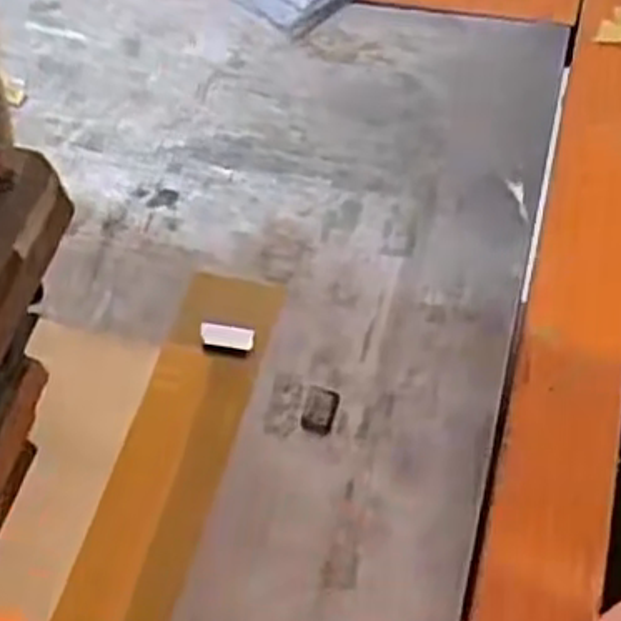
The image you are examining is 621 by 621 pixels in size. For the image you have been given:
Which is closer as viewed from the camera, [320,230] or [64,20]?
[320,230]

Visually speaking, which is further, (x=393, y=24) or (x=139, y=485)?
(x=393, y=24)

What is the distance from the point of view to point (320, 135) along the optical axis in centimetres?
53.3

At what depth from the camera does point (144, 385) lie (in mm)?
474

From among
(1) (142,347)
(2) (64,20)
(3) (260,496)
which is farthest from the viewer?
(2) (64,20)

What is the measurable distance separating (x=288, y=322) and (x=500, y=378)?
0.10m

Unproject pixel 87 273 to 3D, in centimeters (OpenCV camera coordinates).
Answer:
(-11.2, -1.9, 51.0)

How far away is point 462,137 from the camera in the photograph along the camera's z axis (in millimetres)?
519

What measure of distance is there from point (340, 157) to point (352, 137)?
0.046ft

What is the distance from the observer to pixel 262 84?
1.866 feet

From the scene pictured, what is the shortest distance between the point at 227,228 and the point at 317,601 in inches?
7.59

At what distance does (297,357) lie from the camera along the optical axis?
0.47 meters

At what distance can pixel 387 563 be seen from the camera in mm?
413

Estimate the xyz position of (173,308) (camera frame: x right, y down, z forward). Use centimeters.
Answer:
(-6.6, -0.1, 49.4)

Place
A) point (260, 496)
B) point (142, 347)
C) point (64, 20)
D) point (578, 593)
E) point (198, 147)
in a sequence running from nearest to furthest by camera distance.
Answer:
point (578, 593)
point (260, 496)
point (142, 347)
point (198, 147)
point (64, 20)

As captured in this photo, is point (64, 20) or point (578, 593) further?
point (64, 20)

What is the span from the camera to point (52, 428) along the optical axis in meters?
0.47

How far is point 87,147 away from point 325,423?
21.3cm

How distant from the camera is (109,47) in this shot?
0.59m

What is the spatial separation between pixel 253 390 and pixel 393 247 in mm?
102

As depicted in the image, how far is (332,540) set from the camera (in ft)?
1.38

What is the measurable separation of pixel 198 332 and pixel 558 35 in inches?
10.55

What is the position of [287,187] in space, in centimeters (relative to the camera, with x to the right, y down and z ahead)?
(-1.2, -6.4, 51.9)
